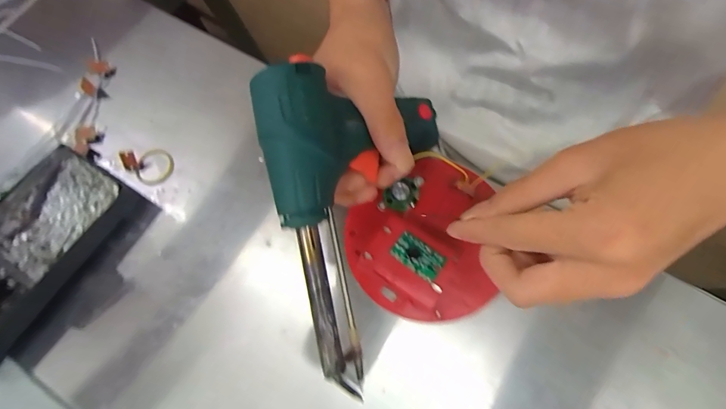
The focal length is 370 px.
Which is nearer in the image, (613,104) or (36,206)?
(36,206)

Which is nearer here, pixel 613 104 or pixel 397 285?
pixel 397 285

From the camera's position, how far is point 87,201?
28.3cm

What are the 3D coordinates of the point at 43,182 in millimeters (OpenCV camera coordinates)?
(-250, -17, 291)

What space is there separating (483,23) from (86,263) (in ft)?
1.219

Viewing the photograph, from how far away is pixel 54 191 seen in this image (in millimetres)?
284

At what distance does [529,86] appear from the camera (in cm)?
33.3

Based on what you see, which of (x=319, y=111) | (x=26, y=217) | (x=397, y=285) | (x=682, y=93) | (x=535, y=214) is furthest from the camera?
(x=682, y=93)

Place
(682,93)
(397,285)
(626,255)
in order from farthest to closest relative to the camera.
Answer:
1. (682,93)
2. (397,285)
3. (626,255)

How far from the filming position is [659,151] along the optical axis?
0.167m

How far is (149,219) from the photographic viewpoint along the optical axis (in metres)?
0.314

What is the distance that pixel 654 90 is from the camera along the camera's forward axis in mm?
328

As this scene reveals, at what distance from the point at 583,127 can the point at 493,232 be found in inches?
8.89

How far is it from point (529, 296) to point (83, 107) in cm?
39.0

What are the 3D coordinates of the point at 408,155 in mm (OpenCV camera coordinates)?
(29, -31, 236)

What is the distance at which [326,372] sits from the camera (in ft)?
0.669

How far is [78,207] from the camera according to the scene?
0.279m

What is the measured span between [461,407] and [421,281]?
3.917 ft

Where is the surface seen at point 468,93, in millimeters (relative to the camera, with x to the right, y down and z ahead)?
(104, -110, 369)

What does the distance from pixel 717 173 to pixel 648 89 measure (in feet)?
0.679

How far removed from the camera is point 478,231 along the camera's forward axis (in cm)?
20.7

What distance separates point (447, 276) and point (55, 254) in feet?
0.937

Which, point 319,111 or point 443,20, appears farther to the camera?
point 443,20
